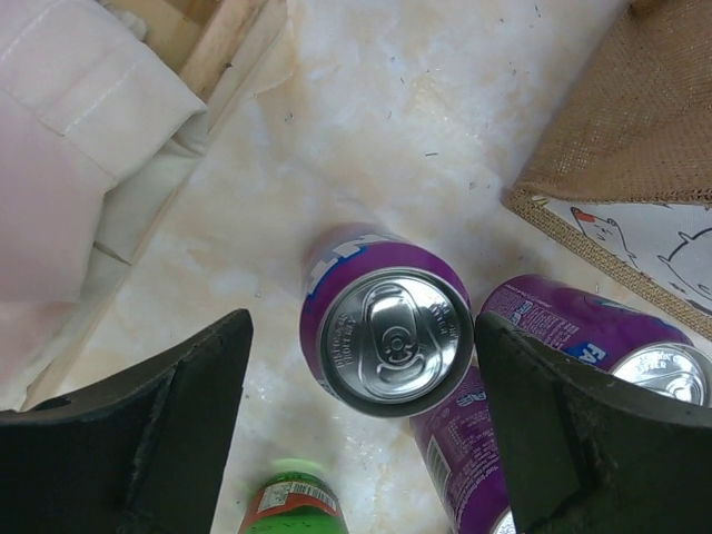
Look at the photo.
Measured from the camera, the surface at column 556, row 174 is 24 cm away.
The distance from the camera to the surface at column 596, row 180 comes out to 21 cm.
Between the surface at column 90, row 507 and the surface at column 176, row 241, the one more in the foreground is the surface at column 90, row 507.
Of the two, the surface at column 552, row 69 and the surface at column 220, row 409, the one nearest the camera is the surface at column 220, row 409.
The surface at column 560, row 361 appears at a camera distance of 10 cm.
